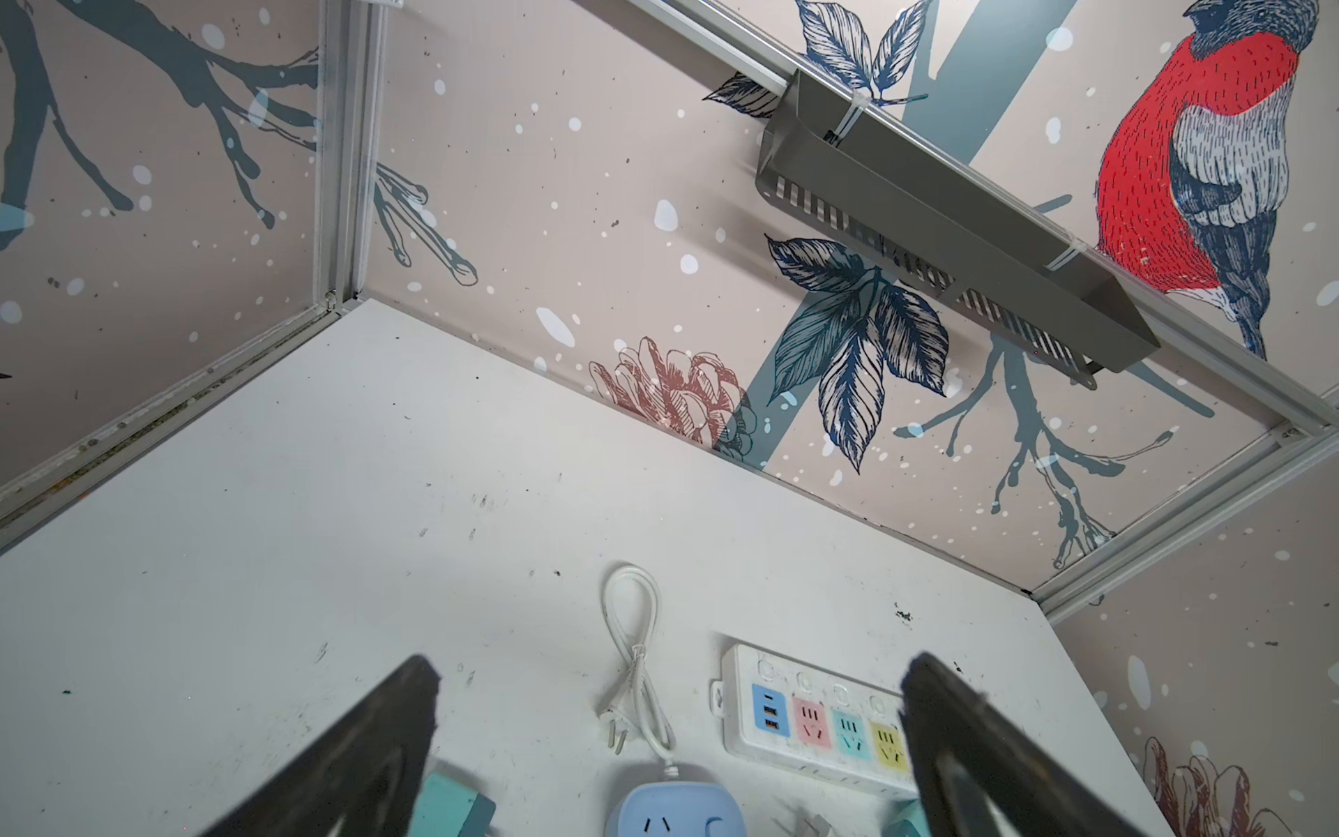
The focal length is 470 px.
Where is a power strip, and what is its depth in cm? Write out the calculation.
Location: (811, 722)
Opposite edges: (804, 774), (834, 675)
Size in pixels = √((834 - 804)² + (774 - 675)²) = 103 px
True size ≈ 8.8 cm
Depth = focal length × true size / size in pixels = 470 × 8.8 / 103 = 40.2 cm
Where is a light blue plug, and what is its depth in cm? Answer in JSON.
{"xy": [667, 806], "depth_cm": 31.8}
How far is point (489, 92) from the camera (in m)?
0.507
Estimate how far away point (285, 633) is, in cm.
31.8
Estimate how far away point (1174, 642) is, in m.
0.659
